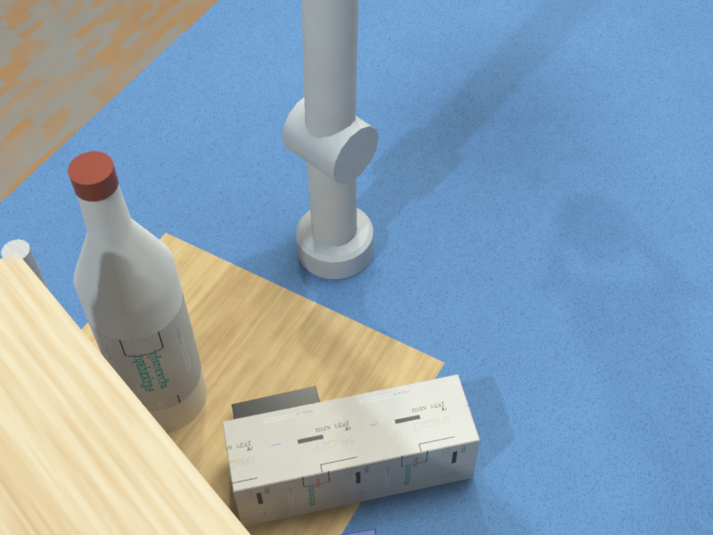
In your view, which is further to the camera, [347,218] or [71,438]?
[347,218]

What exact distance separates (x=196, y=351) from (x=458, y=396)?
22.3 centimetres

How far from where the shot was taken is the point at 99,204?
67.9cm

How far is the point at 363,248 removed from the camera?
3.175ft

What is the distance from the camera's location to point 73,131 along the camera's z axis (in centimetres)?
224.3

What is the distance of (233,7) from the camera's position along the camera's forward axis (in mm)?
1236

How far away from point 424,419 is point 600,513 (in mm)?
170

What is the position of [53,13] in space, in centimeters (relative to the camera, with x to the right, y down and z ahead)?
(-74.3, -62.3, 248.7)

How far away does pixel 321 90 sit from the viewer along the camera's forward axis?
0.81 meters

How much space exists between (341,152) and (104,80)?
5.366 feet

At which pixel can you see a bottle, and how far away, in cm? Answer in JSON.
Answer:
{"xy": [135, 300], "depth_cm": 73.7}

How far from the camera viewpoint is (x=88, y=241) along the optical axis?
0.72m

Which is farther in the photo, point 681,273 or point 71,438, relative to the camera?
point 681,273

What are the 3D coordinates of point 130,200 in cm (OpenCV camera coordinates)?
(-23.5, -7.0, 105.1)

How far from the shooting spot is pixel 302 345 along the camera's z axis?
0.94 metres

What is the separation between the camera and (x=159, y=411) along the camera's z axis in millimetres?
857

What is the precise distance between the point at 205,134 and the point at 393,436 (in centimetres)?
45.5

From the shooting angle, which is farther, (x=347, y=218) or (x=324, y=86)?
(x=347, y=218)
